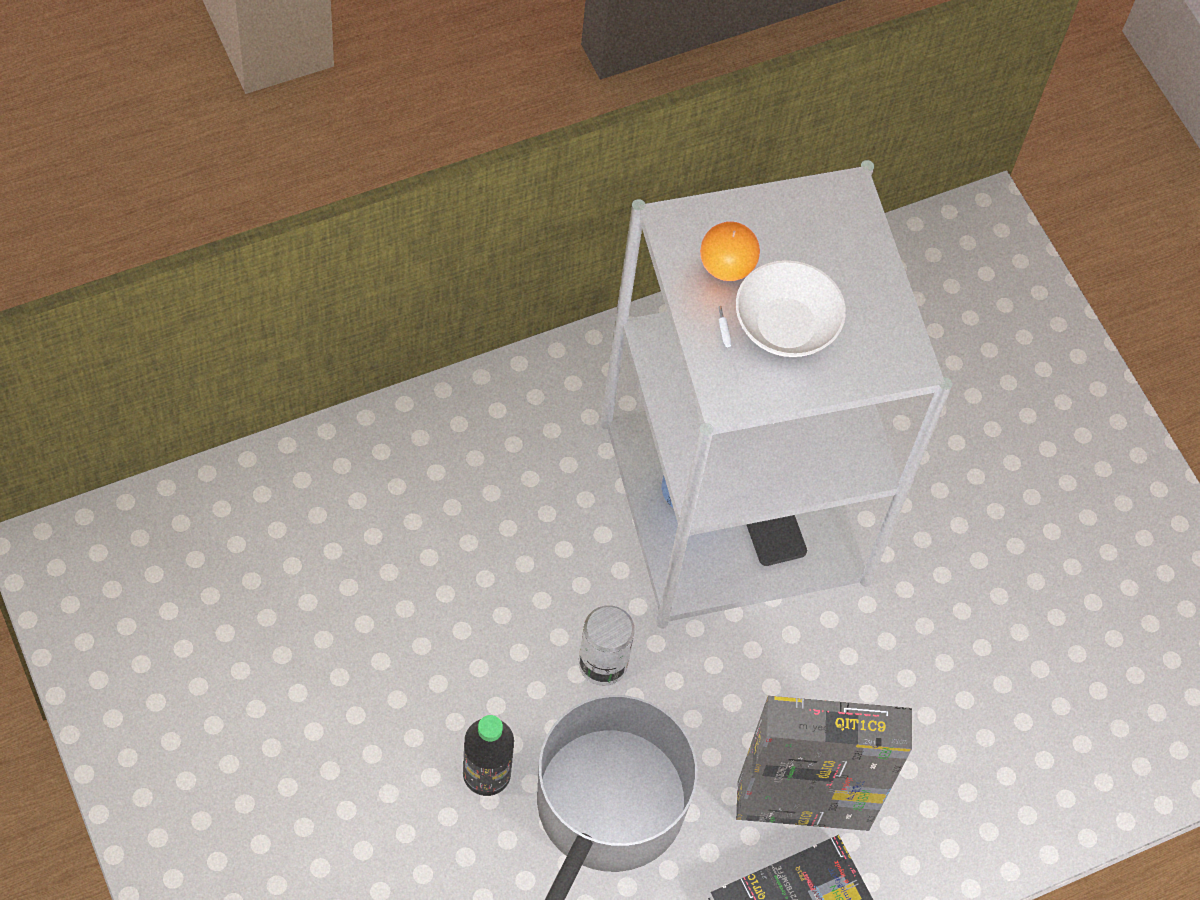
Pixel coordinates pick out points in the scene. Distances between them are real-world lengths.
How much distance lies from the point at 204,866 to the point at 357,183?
167.0 cm

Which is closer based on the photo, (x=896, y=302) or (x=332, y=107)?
(x=896, y=302)

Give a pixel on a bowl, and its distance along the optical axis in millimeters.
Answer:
(790, 308), 2776 millimeters

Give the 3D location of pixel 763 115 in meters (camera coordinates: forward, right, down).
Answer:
(3.126, 0.216, -0.442)

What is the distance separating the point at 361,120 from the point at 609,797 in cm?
175.1

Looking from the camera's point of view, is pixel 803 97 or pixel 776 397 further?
pixel 803 97

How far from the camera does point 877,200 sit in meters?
2.860

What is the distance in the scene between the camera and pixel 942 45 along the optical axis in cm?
316.8

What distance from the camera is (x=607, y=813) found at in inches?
120.17

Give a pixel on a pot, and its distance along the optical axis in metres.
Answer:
(613, 785), 3.071 metres

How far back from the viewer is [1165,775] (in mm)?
3134

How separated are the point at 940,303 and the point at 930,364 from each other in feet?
2.343

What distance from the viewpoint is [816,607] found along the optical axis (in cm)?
321.3

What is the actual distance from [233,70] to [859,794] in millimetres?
2109

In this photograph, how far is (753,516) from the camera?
295.0 centimetres

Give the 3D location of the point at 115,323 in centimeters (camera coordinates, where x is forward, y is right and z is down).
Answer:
(289.1, -59.3, -15.5)

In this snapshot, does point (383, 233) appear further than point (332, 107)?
No

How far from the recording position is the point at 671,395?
3.023 metres

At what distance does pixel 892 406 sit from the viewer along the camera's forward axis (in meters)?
3.368
